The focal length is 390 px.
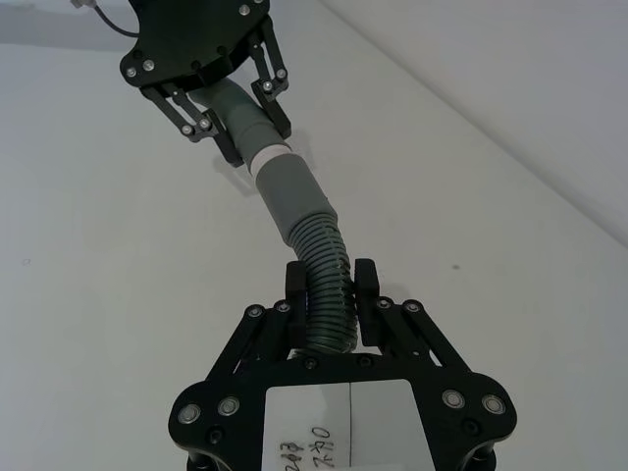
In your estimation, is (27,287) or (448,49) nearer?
(27,287)

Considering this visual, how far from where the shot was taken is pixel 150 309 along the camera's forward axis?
0.270m

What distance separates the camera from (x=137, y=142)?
0.349 metres

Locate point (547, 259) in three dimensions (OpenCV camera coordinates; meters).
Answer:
(0.184, 0.019, 0.305)

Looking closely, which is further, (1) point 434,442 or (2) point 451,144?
(2) point 451,144

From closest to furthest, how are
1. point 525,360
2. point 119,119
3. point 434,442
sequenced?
point 434,442, point 525,360, point 119,119

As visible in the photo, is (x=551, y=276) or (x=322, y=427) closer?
(x=322, y=427)

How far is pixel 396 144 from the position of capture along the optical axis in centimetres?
38.4

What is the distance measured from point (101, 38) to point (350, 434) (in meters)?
0.500

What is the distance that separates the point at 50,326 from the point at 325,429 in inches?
9.58

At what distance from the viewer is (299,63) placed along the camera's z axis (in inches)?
18.33

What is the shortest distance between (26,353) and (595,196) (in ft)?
1.535

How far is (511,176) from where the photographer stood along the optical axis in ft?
1.184

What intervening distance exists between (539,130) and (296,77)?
0.265 meters

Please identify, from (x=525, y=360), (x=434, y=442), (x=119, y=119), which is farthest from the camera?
(x=119, y=119)

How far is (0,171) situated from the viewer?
1.071 feet

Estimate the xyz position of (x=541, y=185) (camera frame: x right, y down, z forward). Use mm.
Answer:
(208, -46, 354)

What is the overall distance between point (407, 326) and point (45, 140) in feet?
1.192

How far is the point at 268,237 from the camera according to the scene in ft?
1.003

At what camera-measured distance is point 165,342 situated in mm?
258

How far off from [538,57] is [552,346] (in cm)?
25.6

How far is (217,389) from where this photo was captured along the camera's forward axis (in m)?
0.108

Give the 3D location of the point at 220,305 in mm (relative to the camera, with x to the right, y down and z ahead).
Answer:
(-68, 50, 273)
